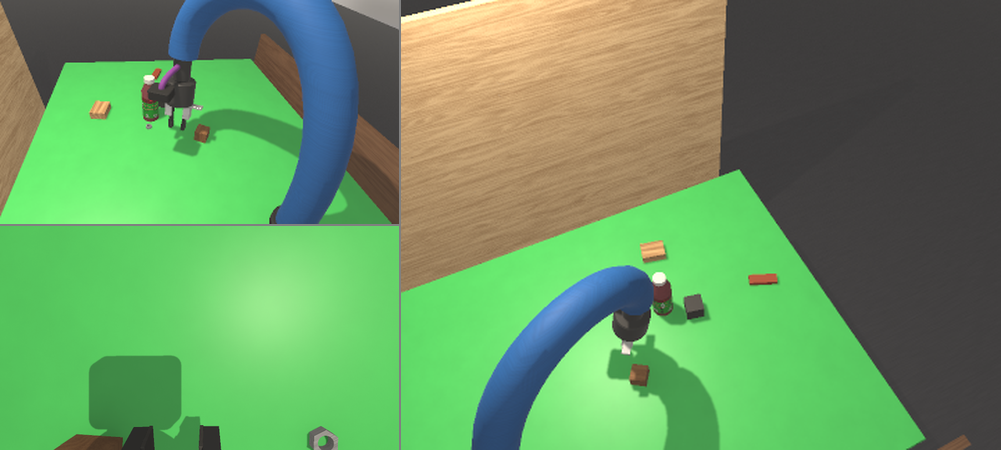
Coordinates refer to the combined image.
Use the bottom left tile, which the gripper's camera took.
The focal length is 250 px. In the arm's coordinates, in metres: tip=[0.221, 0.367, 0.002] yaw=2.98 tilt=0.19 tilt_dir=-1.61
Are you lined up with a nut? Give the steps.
Nut: at (319, 433)
Going straight down, the gripper lands at: (187, 414)
Gap right in the image ≈ 0.092 m
Gap up in the image ≈ -0.011 m
Image right, in the arm's axes = (cos(yaw), sin(yaw)) = (cos(2.98), sin(2.98)) = (-0.987, 0.161)
Image up, in the arm's axes = (-sin(yaw), cos(yaw)) = (-0.161, -0.987)
Move = gap right × image right + gap up × image up = 0.092 × (-0.987, 0.161) + (-0.011) × (-0.161, -0.987) = (-0.089, 0.026) m
Target = tip + move = (0.221, 0.367) + (-0.089, 0.026) = (0.132, 0.393) m
Distance to move = √((-0.089)² + 0.026²) = 0.093 m
Lined up (within 0.02 m)? 0.093 ≥ 0.02, so no
